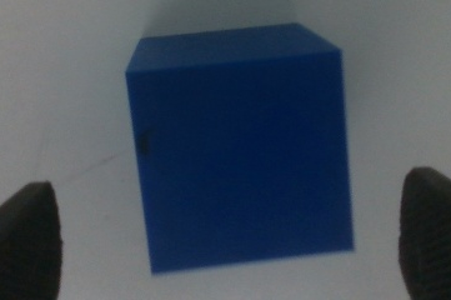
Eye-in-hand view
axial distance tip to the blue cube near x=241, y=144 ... 17 mm.
